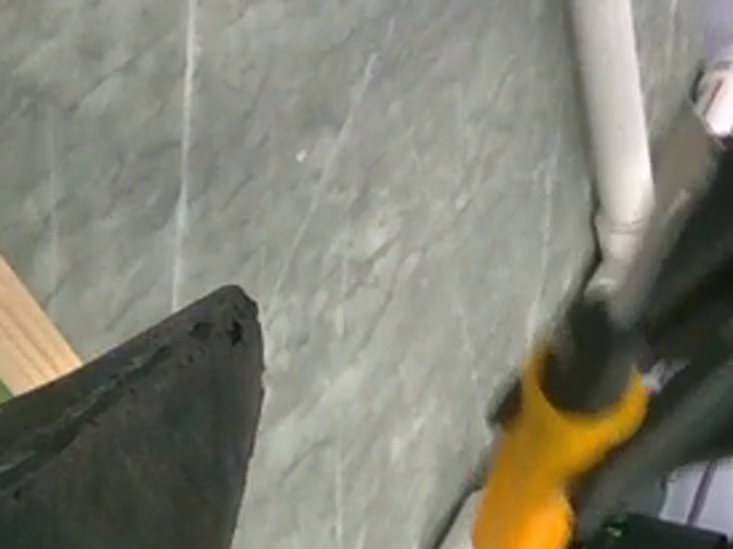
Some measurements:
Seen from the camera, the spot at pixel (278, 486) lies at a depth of 13.9 in.
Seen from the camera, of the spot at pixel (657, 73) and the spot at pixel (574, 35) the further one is the spot at pixel (657, 73).
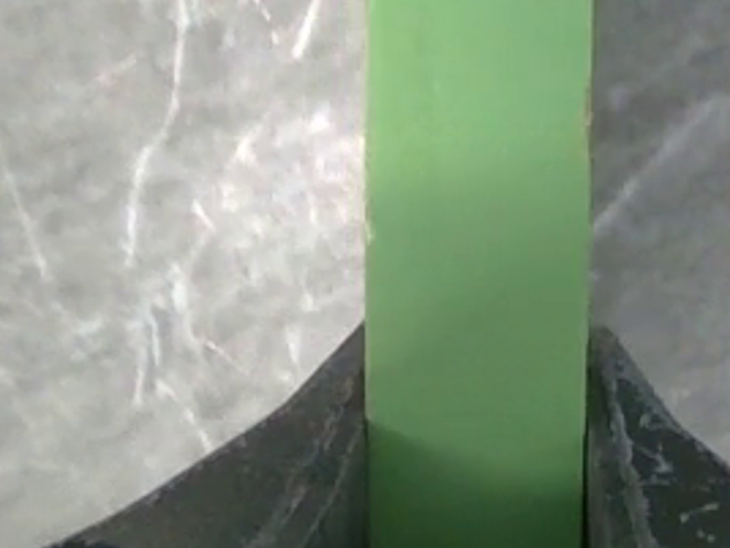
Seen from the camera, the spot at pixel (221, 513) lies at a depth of 3.5 in.
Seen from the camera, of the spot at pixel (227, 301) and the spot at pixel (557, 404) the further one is the spot at pixel (227, 301).
